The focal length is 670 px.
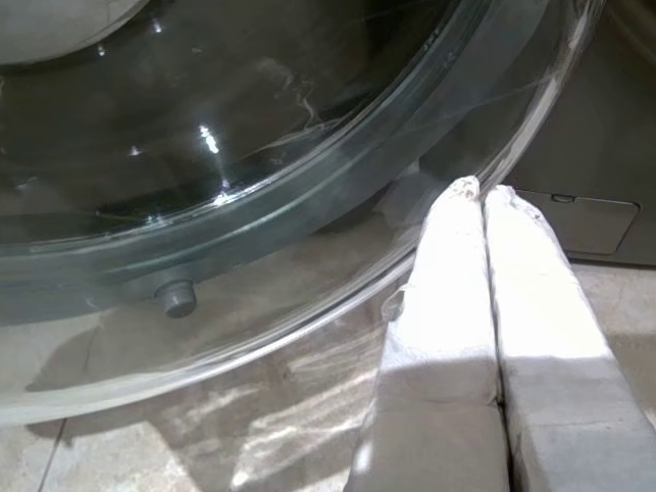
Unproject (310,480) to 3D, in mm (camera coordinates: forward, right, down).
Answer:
(690, -17, 242)

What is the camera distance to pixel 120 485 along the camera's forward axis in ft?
2.342

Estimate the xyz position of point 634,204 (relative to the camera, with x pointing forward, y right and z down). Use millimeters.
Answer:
(644, 313, -43)

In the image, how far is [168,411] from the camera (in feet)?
2.455

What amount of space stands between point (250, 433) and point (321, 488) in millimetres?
98

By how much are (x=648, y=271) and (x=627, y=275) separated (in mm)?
26

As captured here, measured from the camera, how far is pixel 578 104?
21.42 inches

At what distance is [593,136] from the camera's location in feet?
1.878

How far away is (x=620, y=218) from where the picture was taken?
0.673 meters

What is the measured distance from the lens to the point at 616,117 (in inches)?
21.51

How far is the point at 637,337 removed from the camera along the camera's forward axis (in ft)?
2.374

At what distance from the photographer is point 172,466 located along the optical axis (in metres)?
0.716

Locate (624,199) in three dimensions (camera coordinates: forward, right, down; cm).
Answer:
(64.1, 30.1, -4.8)

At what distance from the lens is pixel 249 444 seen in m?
0.718
